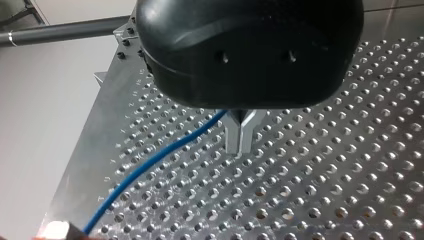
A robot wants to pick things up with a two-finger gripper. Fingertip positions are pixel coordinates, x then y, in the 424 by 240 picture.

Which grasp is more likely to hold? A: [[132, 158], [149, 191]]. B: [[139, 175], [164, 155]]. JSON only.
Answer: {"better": "A", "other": "too_narrow"}

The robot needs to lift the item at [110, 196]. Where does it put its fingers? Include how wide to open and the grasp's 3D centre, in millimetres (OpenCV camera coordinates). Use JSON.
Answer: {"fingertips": [[143, 156], [161, 174]], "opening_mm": 30, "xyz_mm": [-59, 36, 288]}

